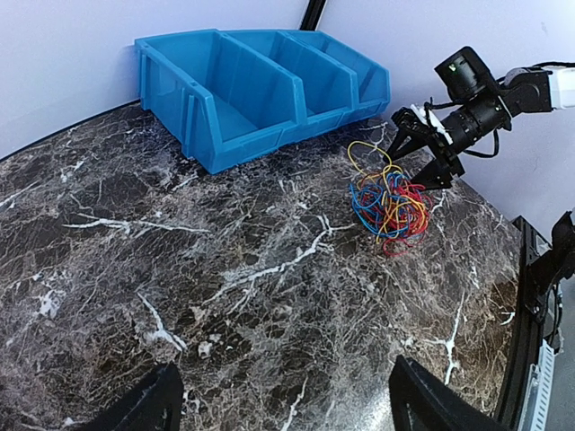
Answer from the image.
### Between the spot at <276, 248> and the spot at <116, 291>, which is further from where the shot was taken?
spot at <276, 248>

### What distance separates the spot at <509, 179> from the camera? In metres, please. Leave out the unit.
0.589

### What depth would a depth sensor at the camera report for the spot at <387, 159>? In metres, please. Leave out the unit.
0.480

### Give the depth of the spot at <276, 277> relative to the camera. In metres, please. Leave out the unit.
0.325

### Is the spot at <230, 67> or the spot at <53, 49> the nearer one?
spot at <53, 49>

